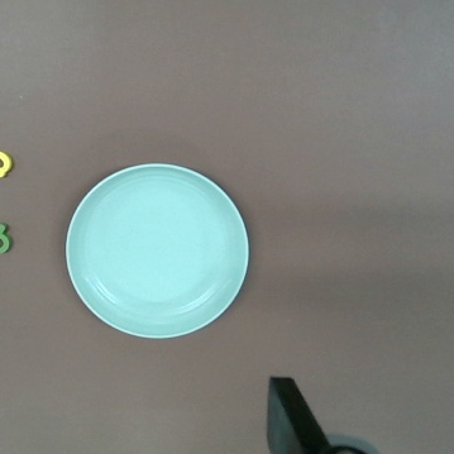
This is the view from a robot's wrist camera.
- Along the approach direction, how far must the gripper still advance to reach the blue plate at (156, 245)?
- Roughly 0.388 m
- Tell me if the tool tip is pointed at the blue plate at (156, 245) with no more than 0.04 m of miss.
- Yes
